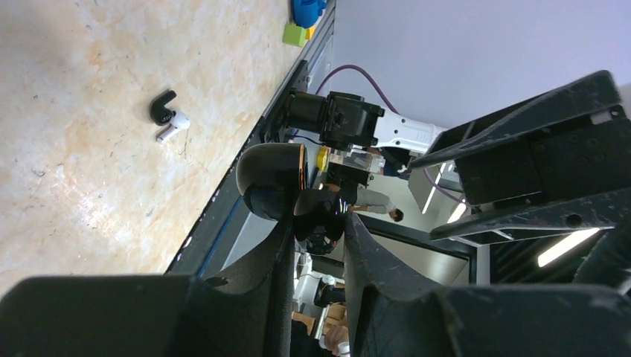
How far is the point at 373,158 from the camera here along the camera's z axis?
1183 millimetres

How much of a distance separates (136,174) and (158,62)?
85mm

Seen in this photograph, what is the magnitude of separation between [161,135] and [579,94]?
0.938ft

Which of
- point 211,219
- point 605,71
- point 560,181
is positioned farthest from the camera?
point 211,219

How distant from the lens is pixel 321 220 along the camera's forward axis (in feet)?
0.410

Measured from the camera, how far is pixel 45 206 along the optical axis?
0.581 feet

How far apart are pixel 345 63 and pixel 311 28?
328 mm

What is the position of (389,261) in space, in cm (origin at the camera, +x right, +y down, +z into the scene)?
(2.0, 2.4, 9.2)

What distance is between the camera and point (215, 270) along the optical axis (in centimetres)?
42.7

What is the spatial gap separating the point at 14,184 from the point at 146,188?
0.327 ft

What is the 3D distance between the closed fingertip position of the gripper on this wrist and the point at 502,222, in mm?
108

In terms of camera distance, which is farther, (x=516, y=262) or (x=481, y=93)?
(x=516, y=262)

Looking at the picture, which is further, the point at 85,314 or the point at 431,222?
the point at 431,222

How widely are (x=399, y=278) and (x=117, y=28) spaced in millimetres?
215

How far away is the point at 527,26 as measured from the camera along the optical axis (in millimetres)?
625

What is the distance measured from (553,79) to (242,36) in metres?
0.688

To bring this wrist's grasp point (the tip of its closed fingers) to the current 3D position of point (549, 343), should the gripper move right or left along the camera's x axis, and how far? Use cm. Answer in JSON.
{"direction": "right", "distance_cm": 2.2}

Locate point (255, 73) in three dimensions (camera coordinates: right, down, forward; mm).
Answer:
(-82, -132, 403)

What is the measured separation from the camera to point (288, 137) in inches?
23.21

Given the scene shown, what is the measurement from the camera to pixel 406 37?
2.344ft

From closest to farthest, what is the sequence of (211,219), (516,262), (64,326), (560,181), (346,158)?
(64,326) → (560,181) → (211,219) → (346,158) → (516,262)

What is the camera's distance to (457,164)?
24.0cm

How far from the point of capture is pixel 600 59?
0.635 meters

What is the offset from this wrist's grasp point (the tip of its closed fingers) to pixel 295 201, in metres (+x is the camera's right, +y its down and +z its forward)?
(-0.011, -0.010, -0.017)

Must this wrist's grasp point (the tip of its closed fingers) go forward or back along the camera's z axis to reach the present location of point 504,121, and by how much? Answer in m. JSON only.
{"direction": "forward", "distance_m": 0.041}

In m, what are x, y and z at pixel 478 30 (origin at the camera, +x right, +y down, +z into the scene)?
(0.326, -0.306, 0.660)

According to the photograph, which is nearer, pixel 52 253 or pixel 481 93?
pixel 52 253
